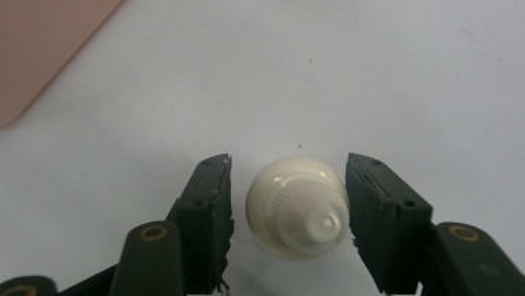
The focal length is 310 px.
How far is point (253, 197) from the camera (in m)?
0.09
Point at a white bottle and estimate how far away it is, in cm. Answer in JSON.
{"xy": [297, 201], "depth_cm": 7.9}
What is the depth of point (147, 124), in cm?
14.3
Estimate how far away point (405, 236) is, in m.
0.07
